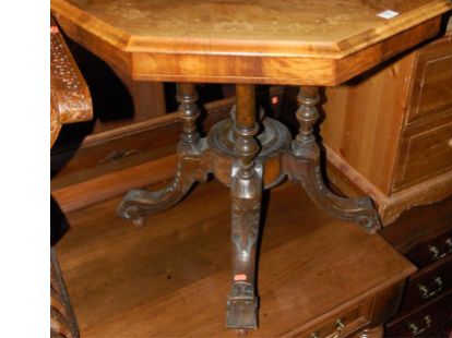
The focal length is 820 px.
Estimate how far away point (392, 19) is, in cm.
163.7
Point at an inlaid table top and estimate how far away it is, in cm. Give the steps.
Position in the image: (248, 4)
Edges: (51, 4), (451, 4)
Size in the image = 451 - 51 = 400 px
True size ≈ 83.0 cm
Distance = focal length · true size / size in the image = 820 · 83.0 / 400 = 170.2 cm
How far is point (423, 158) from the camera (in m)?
2.259
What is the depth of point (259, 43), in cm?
153.7
